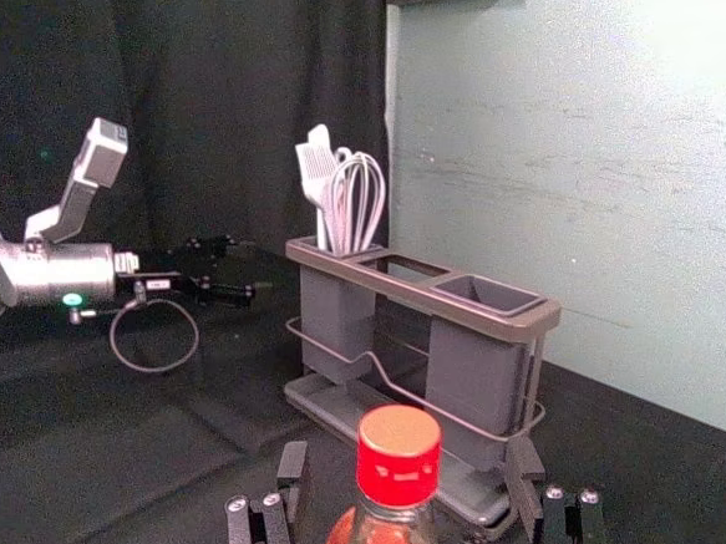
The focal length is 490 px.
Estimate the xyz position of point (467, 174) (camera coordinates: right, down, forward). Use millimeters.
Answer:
(204, -189, 953)

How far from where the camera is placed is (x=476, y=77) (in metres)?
0.89

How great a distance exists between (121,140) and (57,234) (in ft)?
0.34

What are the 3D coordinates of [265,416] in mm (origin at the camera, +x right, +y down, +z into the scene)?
(-90, 135, 457)

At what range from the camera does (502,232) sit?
0.93 m

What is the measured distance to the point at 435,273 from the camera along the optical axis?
384 mm

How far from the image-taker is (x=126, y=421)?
17.46 inches

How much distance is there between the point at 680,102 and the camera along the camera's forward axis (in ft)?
2.21

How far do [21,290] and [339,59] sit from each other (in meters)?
0.73

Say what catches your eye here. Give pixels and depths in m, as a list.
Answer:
- black curtain (237,87): 0.888 m

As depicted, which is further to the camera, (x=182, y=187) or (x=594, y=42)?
(x=182, y=187)

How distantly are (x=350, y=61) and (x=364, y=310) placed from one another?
700 mm

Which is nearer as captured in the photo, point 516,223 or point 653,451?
point 653,451

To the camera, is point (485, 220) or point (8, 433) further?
point (485, 220)

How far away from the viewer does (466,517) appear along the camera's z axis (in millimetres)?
330

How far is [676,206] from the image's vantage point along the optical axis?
2.315 feet

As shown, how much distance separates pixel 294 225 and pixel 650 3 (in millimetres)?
709

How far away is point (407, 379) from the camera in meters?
0.53
